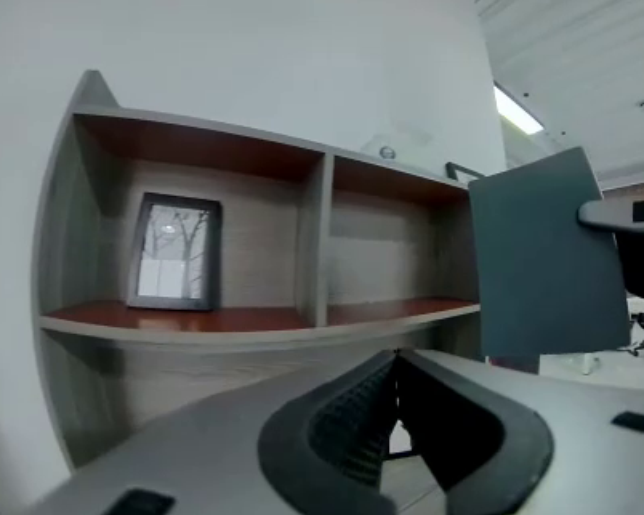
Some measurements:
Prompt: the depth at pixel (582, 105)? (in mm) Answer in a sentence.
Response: Pixel (582, 105) is at a depth of 1308 millimetres.

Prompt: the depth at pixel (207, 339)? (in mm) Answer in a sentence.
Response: Pixel (207, 339) is at a depth of 239 millimetres.

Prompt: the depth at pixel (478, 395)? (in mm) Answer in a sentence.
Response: Pixel (478, 395) is at a depth of 56 millimetres.

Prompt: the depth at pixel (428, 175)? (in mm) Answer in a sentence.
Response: Pixel (428, 175) is at a depth of 325 millimetres.

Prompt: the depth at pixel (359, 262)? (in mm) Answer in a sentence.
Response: Pixel (359, 262) is at a depth of 435 millimetres.

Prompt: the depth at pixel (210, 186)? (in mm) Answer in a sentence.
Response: Pixel (210, 186) is at a depth of 364 millimetres.

